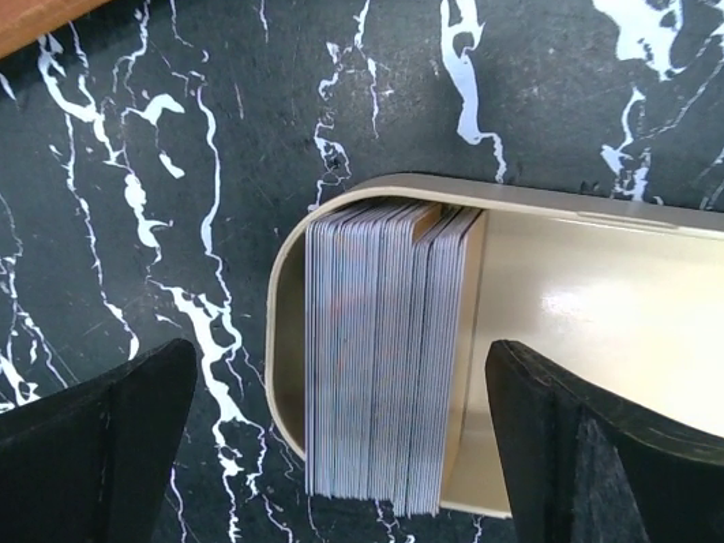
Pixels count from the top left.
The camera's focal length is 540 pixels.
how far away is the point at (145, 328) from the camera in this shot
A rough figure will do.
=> Close to 22 centimeters.
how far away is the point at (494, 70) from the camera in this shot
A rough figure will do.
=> Close to 17 centimeters.
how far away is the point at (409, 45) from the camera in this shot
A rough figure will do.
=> Close to 17 centimeters.
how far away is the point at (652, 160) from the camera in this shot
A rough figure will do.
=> Close to 17 centimeters.
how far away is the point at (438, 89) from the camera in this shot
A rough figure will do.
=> Close to 18 centimeters.
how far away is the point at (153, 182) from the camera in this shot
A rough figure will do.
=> Close to 20 centimeters.
